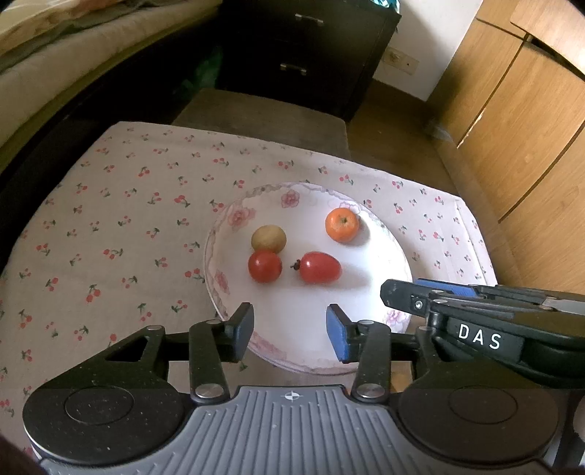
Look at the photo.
(1) Is the breadth of the round red tomato at pixel (264, 266) smaller than 0.04 m?
Solution: yes
(2) Find the distance between the round red tomato at pixel (264, 266) and the oval red tomato at pixel (320, 268). I need it in meters. Answer in a sentence.
Solution: They're about 0.047 m apart.
(3) Please give distance of the orange mandarin at pixel (342, 225) from the tan round fruit at pixel (269, 238). I need it in meters. Tell me briefly.
Solution: Approximately 0.074 m.
(4) Quick check: the orange mandarin wider than 0.057 m?
Solution: no
(5) Do you think the white floral plate or the round red tomato at pixel (264, 266) is closer to the camera? Answer in a sentence.
Solution: The nearer one is the round red tomato.
